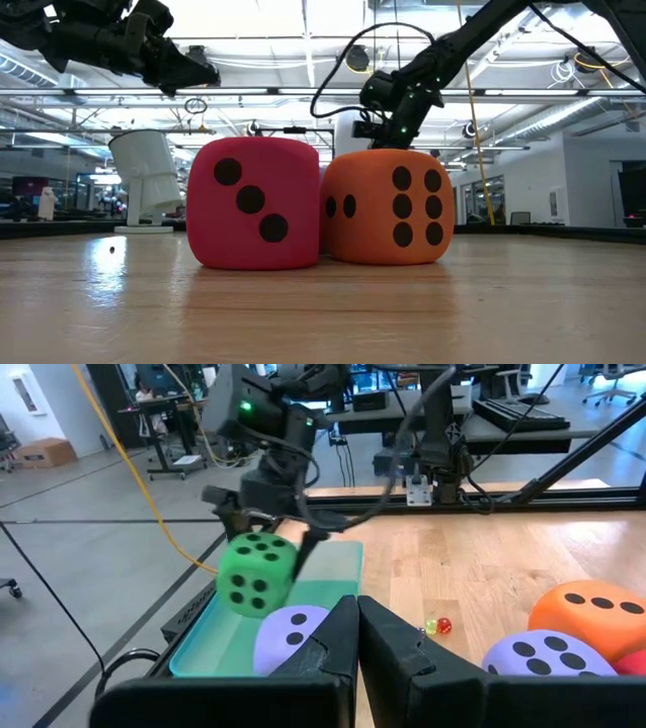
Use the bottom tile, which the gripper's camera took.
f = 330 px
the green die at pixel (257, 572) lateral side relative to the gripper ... Left.
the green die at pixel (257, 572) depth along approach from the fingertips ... 0.240 meters.
